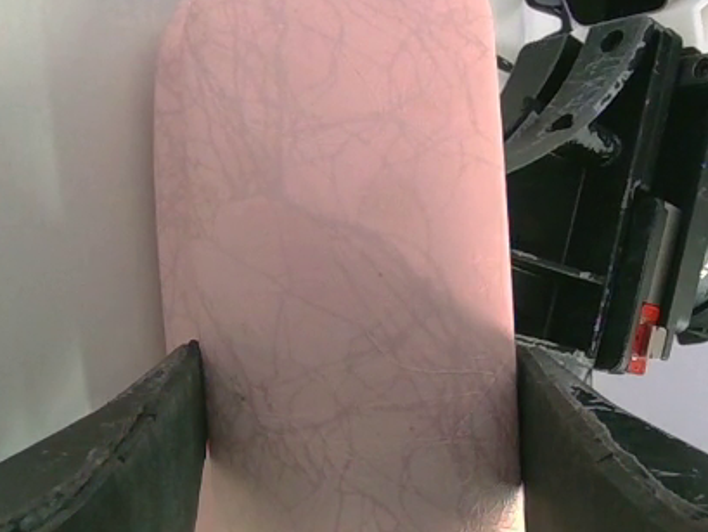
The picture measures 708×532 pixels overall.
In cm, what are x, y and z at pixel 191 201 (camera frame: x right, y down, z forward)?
(-3.0, -1.2, 14.2)

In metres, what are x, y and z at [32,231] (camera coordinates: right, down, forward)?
(-0.060, -0.006, 0.142)

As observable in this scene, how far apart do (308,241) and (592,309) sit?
0.358 feet

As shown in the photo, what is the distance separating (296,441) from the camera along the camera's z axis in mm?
129

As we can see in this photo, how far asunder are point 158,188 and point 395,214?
0.057 meters

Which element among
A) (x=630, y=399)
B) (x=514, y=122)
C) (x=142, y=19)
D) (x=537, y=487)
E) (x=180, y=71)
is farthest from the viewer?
(x=630, y=399)

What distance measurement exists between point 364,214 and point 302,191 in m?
0.012

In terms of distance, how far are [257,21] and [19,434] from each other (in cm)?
8.7

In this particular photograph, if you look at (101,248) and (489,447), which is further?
(101,248)

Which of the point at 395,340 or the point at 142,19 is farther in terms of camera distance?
the point at 142,19

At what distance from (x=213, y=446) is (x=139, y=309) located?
4.3 centimetres

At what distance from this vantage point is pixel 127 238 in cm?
16.5

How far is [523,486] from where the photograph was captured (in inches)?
5.42

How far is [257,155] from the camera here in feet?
0.442

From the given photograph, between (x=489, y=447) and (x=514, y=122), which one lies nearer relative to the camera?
(x=489, y=447)

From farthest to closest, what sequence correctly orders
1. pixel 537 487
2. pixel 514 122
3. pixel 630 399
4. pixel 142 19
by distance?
pixel 630 399, pixel 514 122, pixel 142 19, pixel 537 487

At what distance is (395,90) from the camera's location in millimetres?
132

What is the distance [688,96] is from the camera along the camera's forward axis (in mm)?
218

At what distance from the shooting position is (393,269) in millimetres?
129

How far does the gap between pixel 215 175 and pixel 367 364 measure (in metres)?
0.044

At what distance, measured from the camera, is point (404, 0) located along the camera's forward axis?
13.4 centimetres

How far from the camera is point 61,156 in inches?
5.88

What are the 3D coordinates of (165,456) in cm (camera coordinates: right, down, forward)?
(-2.8, 2.9, 11.3)
